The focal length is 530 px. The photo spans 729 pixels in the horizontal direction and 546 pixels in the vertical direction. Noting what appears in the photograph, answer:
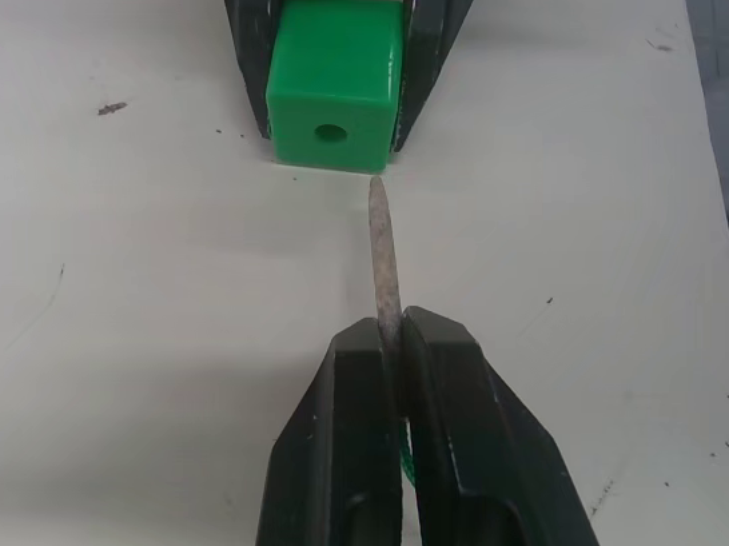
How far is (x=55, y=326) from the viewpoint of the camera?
4.56 inches

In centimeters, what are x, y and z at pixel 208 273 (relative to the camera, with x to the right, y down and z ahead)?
(-3.6, 0.0, 12.2)

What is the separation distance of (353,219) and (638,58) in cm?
9.8

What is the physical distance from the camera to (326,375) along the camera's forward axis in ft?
0.248

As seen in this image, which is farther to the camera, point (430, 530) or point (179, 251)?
point (179, 251)

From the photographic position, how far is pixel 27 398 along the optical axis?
11.1 cm

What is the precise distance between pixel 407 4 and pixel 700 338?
0.103 meters

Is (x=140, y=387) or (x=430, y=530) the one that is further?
(x=140, y=387)

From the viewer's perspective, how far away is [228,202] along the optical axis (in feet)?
0.422

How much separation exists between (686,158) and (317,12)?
0.342 ft

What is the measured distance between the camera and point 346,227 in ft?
0.423

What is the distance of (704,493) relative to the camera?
0.115m

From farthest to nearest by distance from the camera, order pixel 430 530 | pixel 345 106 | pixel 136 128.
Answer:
pixel 136 128 → pixel 345 106 → pixel 430 530

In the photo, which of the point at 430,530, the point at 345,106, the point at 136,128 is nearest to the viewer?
the point at 430,530

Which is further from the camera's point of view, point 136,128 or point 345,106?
point 136,128

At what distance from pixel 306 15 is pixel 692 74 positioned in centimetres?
11.3

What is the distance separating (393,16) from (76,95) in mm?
85

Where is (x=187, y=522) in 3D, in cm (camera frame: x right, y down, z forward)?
(-3.6, 5.1, 10.5)

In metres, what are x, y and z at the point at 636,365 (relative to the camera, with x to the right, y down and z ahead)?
(0.063, 0.021, 0.124)

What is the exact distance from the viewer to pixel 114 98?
0.136 metres

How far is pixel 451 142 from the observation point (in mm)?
139

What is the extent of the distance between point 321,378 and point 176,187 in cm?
7.6

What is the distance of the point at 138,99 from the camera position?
137 mm
